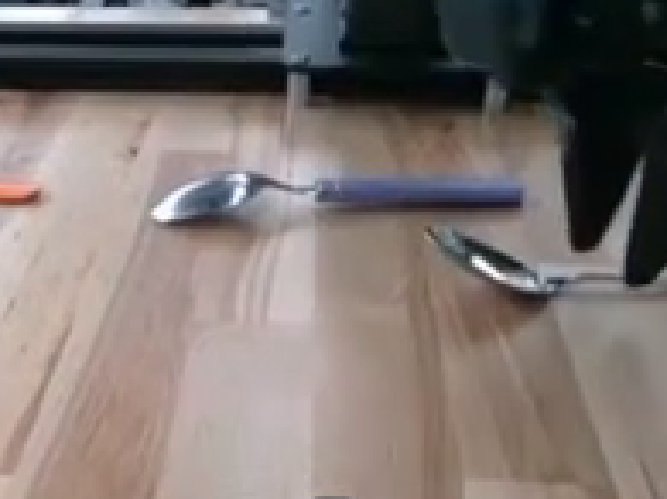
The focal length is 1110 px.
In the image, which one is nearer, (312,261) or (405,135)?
(312,261)

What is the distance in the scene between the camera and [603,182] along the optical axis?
0.409m

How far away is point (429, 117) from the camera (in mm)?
594

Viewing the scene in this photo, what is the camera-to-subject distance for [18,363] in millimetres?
364

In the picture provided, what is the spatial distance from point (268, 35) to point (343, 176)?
0.183 meters

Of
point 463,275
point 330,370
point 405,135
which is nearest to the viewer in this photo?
point 330,370

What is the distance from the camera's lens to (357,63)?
2.000 feet

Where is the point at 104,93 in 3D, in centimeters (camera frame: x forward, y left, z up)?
(61.5, 12.8, 8.6)

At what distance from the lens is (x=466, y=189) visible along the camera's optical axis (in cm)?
49.6

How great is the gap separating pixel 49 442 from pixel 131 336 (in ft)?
0.221

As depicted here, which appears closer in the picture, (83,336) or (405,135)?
(83,336)

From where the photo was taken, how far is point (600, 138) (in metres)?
0.393

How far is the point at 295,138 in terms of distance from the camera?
1.852ft

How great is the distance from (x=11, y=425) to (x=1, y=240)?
134 millimetres

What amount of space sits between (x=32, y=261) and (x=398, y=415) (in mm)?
170

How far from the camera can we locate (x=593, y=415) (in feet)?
1.165

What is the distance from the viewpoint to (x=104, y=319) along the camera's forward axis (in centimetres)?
39.4

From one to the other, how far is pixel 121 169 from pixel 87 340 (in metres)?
0.157

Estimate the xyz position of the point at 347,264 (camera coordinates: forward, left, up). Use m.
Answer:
(0.442, -0.004, -0.007)

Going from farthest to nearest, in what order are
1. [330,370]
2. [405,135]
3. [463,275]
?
1. [405,135]
2. [463,275]
3. [330,370]

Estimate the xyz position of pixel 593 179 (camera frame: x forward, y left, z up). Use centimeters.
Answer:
(40.8, -9.0, 2.4)

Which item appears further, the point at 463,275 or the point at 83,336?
the point at 463,275

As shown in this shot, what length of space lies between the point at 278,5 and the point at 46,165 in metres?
0.255
